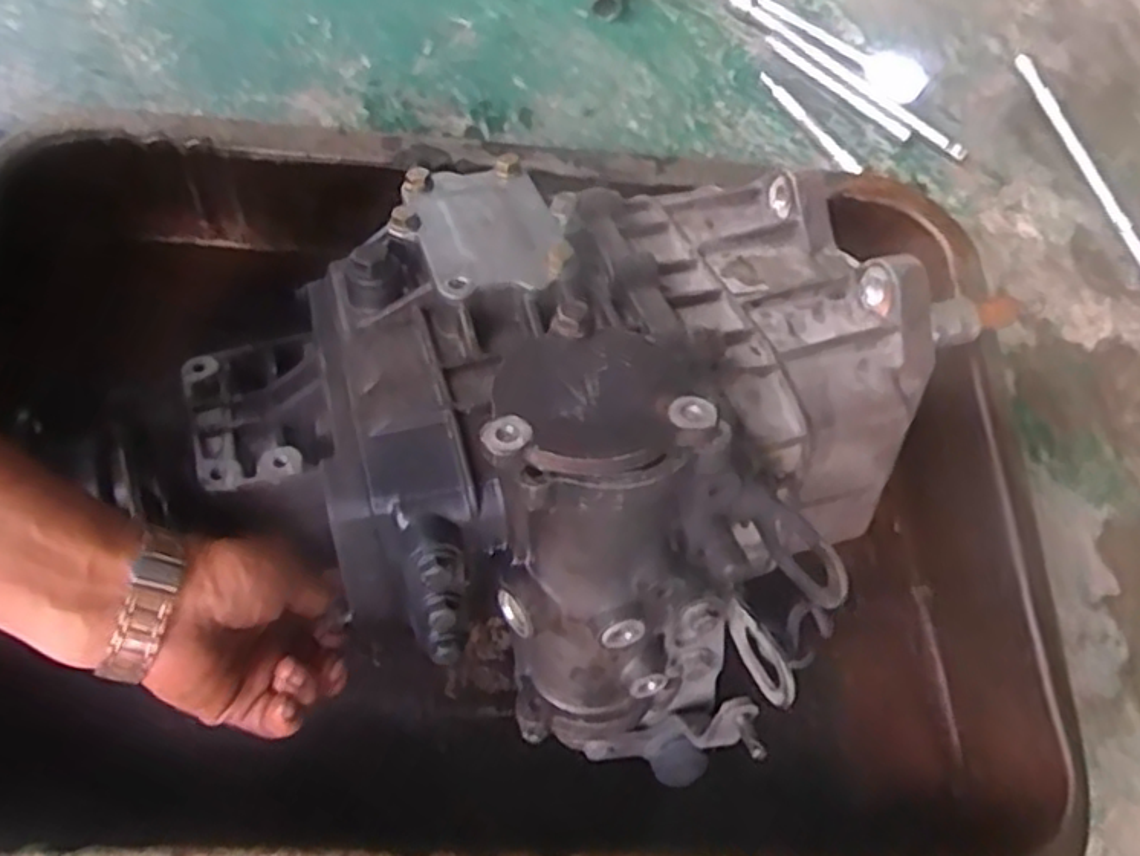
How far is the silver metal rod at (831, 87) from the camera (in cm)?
75.8
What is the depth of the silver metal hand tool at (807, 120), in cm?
74.3
